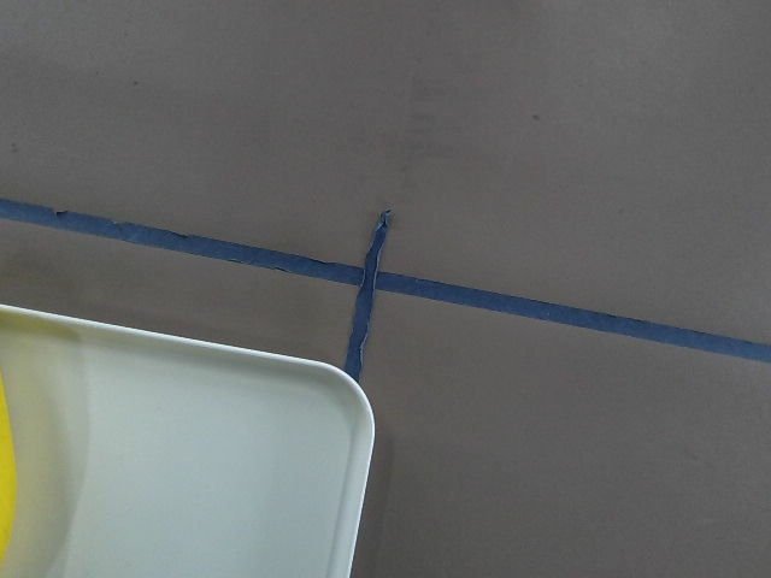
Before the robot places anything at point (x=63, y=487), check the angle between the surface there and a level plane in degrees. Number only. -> 1
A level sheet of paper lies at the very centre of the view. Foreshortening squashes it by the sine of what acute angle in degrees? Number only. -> 81
